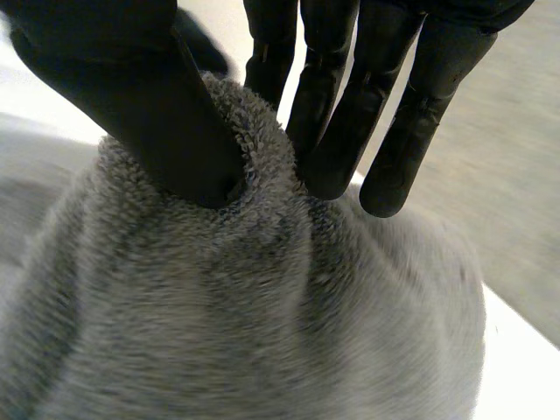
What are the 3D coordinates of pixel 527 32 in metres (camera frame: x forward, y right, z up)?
(0.560, 0.410, 0.286)

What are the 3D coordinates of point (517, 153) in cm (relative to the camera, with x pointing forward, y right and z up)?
(55.3, 39.0, 8.7)

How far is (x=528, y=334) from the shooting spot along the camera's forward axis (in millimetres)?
474

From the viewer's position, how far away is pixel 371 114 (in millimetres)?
124

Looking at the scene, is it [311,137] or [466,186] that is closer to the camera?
[311,137]

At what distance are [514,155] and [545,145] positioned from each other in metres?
0.042

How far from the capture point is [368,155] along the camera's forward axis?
2.518 ft

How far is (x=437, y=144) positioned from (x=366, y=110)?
607 mm

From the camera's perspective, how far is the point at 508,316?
493mm

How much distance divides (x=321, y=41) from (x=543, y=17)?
632 millimetres

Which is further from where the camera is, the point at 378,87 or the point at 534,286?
the point at 534,286

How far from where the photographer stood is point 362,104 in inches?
4.82

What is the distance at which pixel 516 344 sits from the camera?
42.4 centimetres

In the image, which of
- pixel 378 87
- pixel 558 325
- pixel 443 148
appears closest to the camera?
pixel 378 87

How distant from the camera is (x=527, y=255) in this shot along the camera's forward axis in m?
0.530

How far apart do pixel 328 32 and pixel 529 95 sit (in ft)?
1.924

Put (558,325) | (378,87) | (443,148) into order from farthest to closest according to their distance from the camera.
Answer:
(443,148)
(558,325)
(378,87)

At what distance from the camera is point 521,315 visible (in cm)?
52.6

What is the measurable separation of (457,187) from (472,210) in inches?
1.94

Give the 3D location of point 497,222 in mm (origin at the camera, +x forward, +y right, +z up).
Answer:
(565, 365, -26)

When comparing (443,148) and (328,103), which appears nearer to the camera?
(328,103)

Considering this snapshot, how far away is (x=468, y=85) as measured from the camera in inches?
24.47

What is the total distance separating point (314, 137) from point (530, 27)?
2.093 ft
